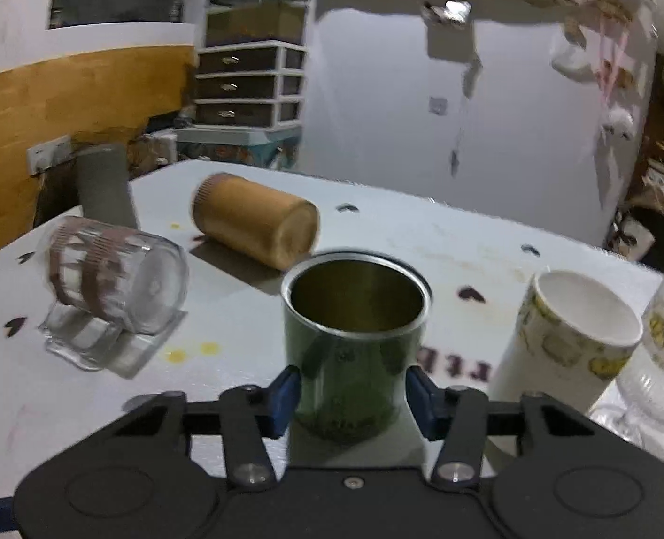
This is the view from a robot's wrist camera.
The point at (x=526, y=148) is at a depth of 0.916 metres.
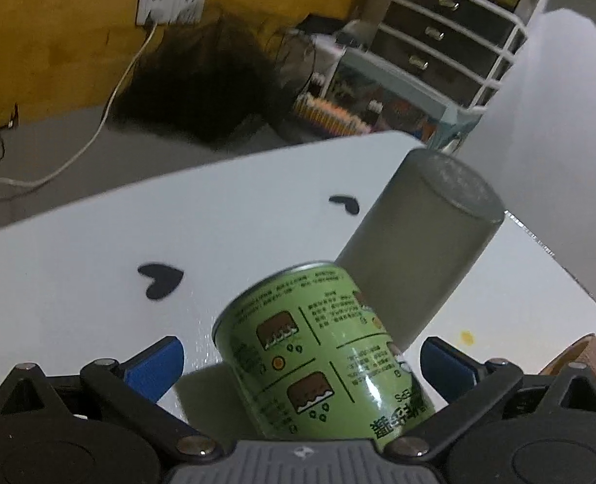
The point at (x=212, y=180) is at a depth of 0.306 metres.
